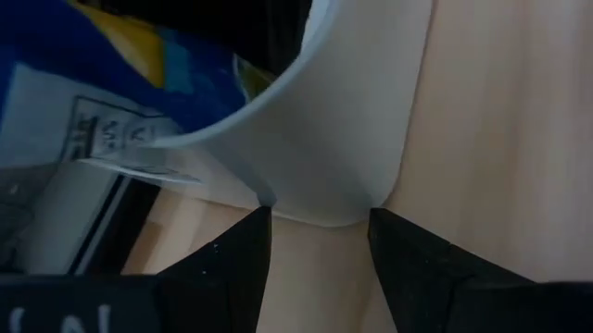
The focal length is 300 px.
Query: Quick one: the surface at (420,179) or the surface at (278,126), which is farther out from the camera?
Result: The surface at (420,179)
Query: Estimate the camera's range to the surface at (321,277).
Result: 0.117 m
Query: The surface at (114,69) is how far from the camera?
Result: 0.064 m
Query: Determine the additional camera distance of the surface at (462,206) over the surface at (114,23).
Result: 0.044 m
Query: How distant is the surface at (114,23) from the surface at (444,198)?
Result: 0.111 m
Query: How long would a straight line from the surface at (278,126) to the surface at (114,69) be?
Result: 0.037 m
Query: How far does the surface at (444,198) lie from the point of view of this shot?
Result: 0.109 m
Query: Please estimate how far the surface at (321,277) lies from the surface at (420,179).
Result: 0.054 m
